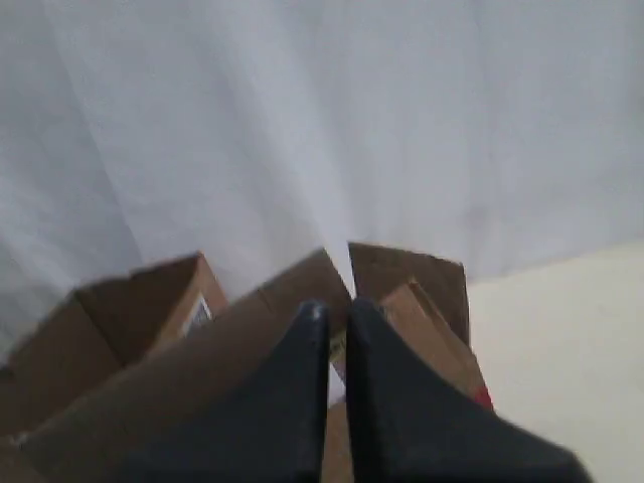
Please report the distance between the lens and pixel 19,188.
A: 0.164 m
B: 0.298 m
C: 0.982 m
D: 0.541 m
D

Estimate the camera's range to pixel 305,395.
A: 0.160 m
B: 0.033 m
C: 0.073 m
C

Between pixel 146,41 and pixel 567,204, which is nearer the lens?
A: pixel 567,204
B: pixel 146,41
B

